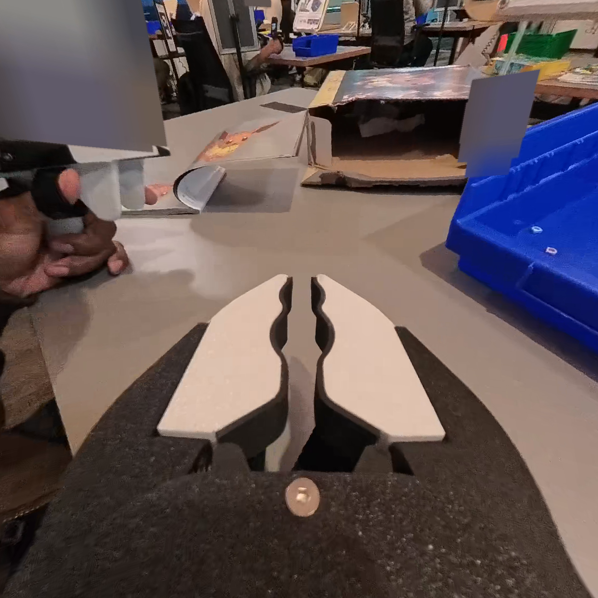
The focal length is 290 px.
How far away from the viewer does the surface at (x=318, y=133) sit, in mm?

Roughly 396 millimeters from the viewpoint.

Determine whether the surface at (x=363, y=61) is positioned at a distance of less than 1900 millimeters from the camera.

No.

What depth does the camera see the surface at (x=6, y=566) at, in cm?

About 16.0 centimeters.

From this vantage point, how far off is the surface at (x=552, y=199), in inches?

Approximately 11.2 inches.

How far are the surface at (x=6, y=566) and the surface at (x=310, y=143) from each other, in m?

Straight line: 0.484 meters.

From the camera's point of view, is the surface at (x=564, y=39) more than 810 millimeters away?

Yes.

